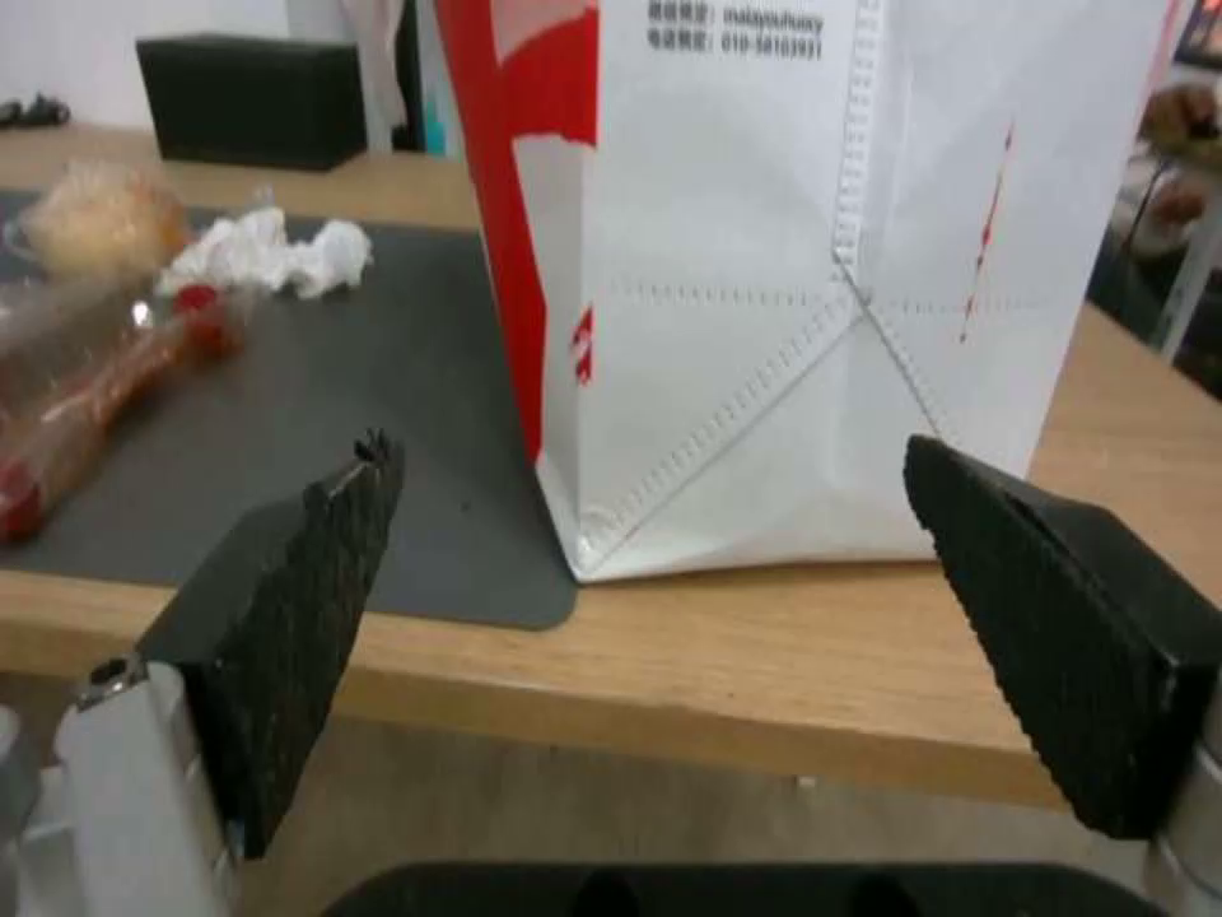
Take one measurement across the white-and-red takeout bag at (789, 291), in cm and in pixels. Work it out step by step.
True span ≈ 24.0 cm
Edge pixels: (494, 291), (1085, 291)
Span in pixels = 1085 − 494 = 591 px
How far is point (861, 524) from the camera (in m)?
0.260
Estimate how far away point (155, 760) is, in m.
0.066
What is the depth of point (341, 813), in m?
1.024
